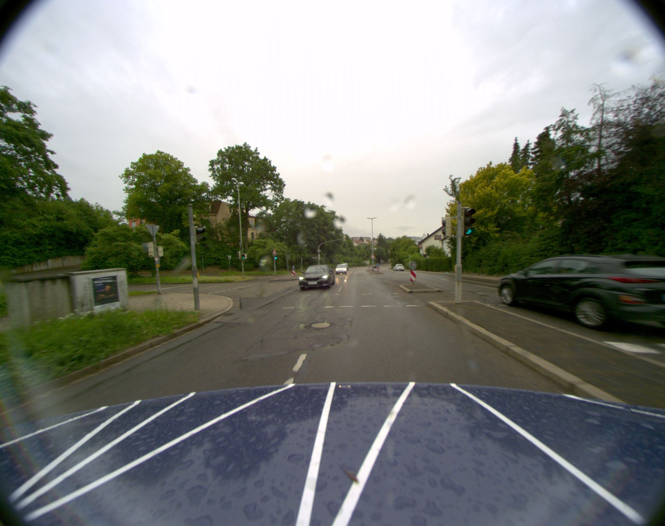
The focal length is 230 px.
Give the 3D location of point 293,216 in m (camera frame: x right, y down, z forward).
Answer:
(-9.78, -11.88, 56.90)

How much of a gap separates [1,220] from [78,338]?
55.2 feet

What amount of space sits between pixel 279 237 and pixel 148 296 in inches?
1537

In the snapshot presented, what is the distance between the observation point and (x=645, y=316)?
3.89 meters

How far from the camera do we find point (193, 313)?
826 centimetres

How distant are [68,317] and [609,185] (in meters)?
20.3

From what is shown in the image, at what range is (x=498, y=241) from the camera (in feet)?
73.4

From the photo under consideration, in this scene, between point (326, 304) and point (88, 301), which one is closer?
point (88, 301)

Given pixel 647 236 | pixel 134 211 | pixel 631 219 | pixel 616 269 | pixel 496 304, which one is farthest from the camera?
pixel 134 211

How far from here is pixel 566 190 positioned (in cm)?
1423

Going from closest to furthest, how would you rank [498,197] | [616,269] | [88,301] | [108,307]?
1. [616,269]
2. [88,301]
3. [108,307]
4. [498,197]

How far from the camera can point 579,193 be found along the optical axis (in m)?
13.2

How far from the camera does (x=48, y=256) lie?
104 feet

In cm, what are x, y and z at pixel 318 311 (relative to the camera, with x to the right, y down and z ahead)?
(-52, 159, 818)

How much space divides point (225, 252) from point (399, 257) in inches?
1716

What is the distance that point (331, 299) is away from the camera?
10.5 meters

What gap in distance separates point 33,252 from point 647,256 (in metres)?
55.7

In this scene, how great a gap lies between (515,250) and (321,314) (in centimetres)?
1852

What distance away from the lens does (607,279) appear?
4991 mm

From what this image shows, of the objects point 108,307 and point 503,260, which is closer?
point 108,307

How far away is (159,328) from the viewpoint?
5417 mm

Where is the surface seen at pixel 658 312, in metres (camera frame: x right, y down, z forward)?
(5.21, 0.74, 3.74)
